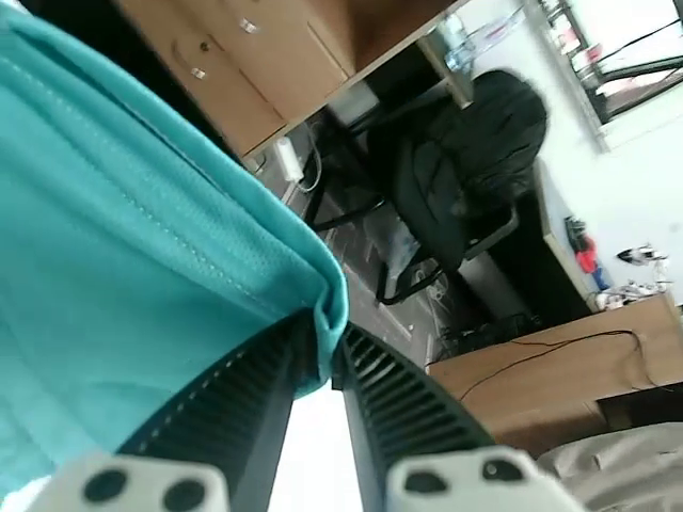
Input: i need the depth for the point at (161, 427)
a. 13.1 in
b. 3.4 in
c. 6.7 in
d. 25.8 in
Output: b.
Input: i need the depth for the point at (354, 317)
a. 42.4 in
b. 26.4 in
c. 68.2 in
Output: c.
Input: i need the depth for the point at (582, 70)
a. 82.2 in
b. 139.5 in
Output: a.
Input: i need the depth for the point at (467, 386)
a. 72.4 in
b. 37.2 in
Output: a.
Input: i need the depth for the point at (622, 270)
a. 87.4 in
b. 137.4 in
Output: a.
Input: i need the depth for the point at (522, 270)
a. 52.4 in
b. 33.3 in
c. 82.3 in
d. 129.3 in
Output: c.
